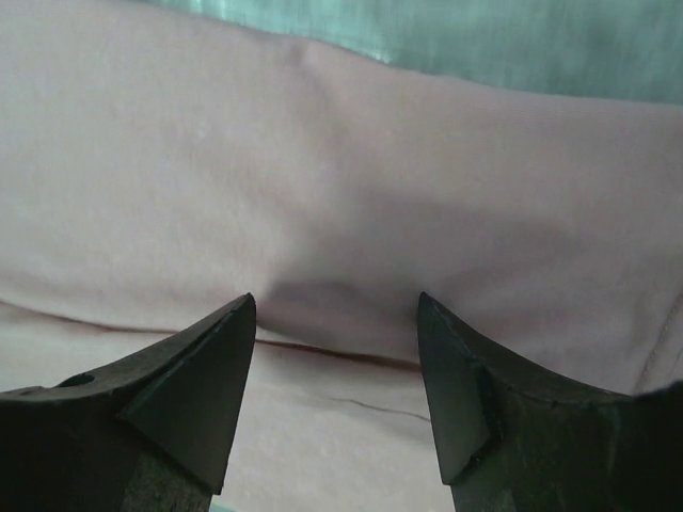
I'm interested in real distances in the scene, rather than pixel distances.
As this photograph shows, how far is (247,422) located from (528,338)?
0.130m

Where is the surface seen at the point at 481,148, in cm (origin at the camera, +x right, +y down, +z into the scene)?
(4.0, -3.1, 12.5)

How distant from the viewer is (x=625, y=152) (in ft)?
0.382

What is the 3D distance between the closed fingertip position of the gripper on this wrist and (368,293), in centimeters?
1.3

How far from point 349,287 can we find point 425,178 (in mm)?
48

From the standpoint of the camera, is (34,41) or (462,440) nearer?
(462,440)

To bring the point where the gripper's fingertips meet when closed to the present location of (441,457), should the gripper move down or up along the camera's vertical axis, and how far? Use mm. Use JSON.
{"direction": "down", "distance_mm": 35}

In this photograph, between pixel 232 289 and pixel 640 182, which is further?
pixel 232 289

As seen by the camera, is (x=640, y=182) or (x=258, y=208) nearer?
(x=640, y=182)

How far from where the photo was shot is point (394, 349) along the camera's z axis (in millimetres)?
157

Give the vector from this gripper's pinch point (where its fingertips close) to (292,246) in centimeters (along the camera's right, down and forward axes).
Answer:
(-1.5, -2.1, 0.4)

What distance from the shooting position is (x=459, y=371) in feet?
0.298

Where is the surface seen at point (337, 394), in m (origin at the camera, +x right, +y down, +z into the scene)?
(-0.005, 0.058, 0.175)

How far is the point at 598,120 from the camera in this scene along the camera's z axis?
11.5cm

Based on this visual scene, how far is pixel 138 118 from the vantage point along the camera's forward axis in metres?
0.149

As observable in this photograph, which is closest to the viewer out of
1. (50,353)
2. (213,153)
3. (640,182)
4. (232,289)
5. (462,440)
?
(462,440)

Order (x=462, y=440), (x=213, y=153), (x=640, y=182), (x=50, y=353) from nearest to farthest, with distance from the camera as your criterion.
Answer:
(x=462, y=440) → (x=640, y=182) → (x=213, y=153) → (x=50, y=353)

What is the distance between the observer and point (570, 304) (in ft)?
0.448

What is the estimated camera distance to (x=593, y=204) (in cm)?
12.4

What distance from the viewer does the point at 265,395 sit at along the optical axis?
0.185m

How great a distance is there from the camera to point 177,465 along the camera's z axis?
0.084 m

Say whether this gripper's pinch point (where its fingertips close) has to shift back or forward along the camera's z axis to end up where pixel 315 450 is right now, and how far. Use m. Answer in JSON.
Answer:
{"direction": "forward", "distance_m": 0.041}

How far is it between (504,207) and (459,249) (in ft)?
0.064

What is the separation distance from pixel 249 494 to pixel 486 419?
0.612 feet

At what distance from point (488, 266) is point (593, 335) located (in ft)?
0.139

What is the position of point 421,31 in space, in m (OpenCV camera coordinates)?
(0.020, -0.063, 0.118)

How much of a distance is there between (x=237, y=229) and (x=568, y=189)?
0.112 m
